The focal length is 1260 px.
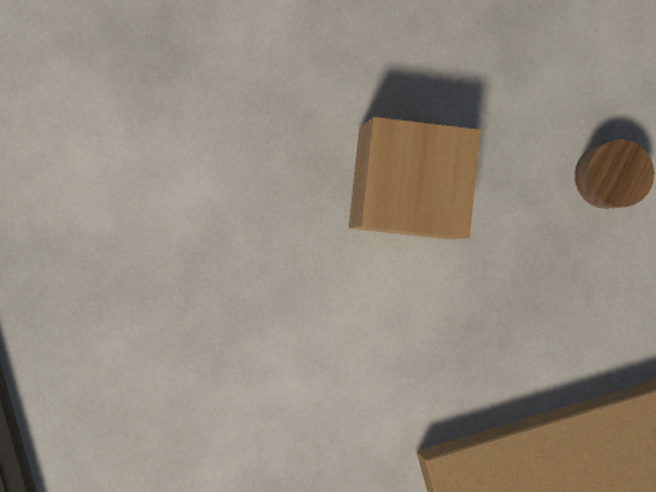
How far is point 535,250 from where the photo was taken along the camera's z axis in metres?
0.555

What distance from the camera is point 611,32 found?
1.835 ft

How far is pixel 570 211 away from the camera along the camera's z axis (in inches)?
21.92

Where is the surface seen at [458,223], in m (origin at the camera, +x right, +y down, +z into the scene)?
(0.052, -0.009, 0.507)

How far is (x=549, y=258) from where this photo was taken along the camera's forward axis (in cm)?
55.6

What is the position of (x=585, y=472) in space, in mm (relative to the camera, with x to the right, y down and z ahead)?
(108, 95, 533)

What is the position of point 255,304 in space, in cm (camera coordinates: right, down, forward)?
(-3.1, 2.5, 54.2)

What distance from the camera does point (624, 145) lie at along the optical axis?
0.539 meters

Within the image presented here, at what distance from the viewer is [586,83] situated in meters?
0.558

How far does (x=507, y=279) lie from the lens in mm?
554

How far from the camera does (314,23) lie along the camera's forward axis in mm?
545

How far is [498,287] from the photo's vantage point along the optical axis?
21.77 inches

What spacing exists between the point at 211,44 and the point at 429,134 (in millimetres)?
106
